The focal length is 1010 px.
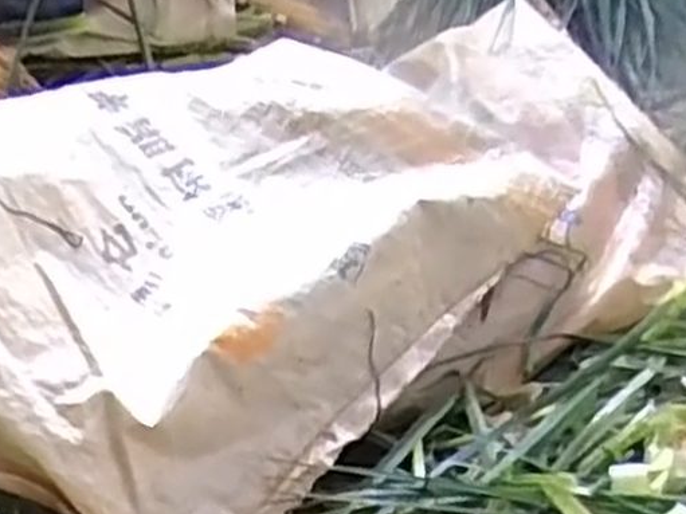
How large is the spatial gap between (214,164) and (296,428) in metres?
0.281

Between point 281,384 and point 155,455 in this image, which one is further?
point 281,384

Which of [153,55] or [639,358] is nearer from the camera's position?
[639,358]

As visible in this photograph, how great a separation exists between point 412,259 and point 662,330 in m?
0.260

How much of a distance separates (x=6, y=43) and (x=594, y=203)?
760mm

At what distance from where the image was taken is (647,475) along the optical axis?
80.7 cm

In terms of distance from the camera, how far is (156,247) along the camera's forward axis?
84.8 centimetres

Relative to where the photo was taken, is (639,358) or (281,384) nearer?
(281,384)

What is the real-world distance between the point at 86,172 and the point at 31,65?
539 mm

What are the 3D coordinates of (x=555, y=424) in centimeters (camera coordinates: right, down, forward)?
(19.1, 15.2, 91.7)

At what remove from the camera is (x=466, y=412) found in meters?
0.901

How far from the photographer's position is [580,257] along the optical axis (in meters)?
1.067

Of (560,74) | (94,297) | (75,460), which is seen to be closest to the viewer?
(75,460)

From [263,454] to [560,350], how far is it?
13.46 inches

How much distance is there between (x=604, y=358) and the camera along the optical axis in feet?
3.252

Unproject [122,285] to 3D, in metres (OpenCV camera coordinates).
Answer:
(-0.177, 0.023, 0.798)

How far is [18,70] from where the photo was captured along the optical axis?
128.4cm

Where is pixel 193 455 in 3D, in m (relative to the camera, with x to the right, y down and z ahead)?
(-0.113, 0.151, 0.753)

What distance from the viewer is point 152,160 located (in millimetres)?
907

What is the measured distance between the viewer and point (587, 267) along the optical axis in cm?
106.3

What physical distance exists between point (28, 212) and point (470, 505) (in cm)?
40.4

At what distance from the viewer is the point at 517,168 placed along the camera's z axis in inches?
40.90

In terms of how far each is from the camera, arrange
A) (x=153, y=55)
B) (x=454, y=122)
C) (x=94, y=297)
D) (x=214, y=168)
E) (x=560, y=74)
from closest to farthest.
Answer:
(x=94, y=297) → (x=214, y=168) → (x=454, y=122) → (x=560, y=74) → (x=153, y=55)
